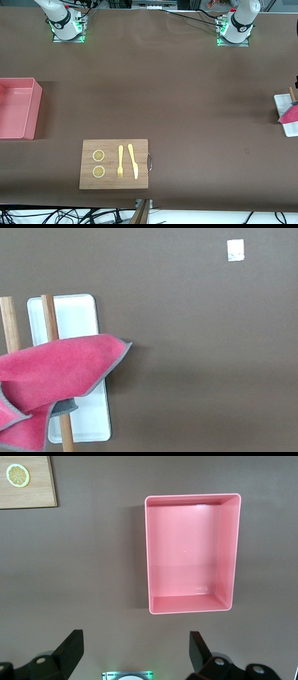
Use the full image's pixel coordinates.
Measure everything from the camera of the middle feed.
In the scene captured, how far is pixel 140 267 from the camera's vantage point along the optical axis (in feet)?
1.87

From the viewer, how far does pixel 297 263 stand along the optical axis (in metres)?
0.53

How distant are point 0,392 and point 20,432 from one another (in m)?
0.07

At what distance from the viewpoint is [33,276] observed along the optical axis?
0.60 m

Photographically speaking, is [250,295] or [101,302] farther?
[101,302]

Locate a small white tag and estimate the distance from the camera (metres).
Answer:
(234, 250), 0.542 metres

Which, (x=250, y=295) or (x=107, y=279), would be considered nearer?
(x=250, y=295)

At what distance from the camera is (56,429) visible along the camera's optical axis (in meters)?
0.62

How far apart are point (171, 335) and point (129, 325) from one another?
0.07 metres

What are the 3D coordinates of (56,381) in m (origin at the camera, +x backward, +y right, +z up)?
(-0.472, -0.114, -0.052)

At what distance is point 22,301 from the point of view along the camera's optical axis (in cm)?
61.1

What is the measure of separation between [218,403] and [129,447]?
0.17 meters

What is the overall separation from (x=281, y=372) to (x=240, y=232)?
22.3 cm

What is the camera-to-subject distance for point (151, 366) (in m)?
0.59

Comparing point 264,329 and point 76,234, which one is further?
point 76,234

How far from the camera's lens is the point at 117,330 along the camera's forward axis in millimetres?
589

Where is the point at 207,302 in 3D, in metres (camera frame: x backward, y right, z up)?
(-0.558, 0.091, 0.057)

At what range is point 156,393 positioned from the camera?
590mm
